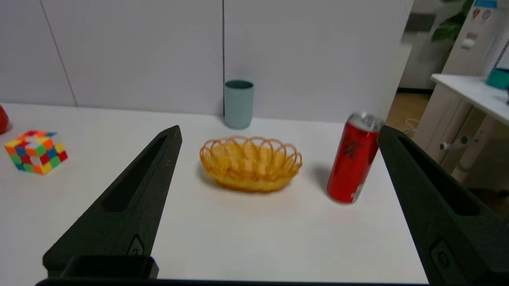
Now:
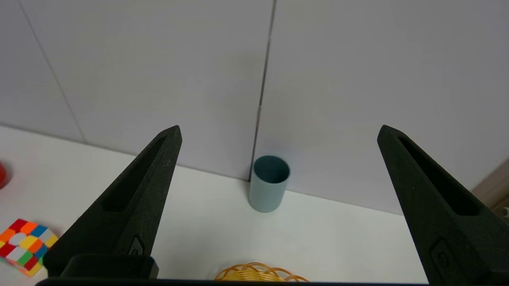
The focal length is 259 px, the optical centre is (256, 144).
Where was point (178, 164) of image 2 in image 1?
[162, 110]
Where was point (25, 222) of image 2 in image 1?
[36, 132]
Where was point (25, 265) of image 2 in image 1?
[41, 157]
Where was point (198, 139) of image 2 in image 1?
[177, 79]
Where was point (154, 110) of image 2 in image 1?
[139, 55]
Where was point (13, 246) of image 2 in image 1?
[29, 142]
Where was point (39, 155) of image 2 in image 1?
[35, 114]
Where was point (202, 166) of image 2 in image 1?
[183, 108]
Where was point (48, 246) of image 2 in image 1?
[57, 150]
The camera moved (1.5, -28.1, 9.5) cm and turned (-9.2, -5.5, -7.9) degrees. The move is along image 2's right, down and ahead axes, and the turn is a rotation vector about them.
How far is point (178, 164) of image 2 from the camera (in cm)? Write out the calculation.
In image 1: (162, 110)
Lens distortion: small
Without the rotation = (162, 110) rotated by (9.2, 5.5, 7.9) degrees = (195, 57)
Parallax in y = 57 - 164 = -107 px
Pixels from centre = 57 - 144 = -87 px
Depth = (focal length · move down - pixels from centre · move ahead) / parallax = (259 · (-28.1) - (-87) · 9.5) / (-107) = (-7277.9 - (-826.5)) / (-107) = -6451.4 / (-107) = 60.3 cm
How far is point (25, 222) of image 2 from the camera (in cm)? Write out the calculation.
In image 1: (36, 132)
Lens distortion: small
Without the rotation = (36, 132) rotated by (9.2, 5.5, 7.9) degrees = (76, 65)
Parallax in y = 65 - 222 = -157 px
Pixels from centre = 65 - 144 = -79 px
Depth = (focal length · move down - pixels from centre · move ahead) / parallax = (259 · (-28.1) - (-79) · 9.5) / (-157) = (-7277.9 - (-750.5)) / (-157) = -6527.4 / (-157) = 41.6 cm
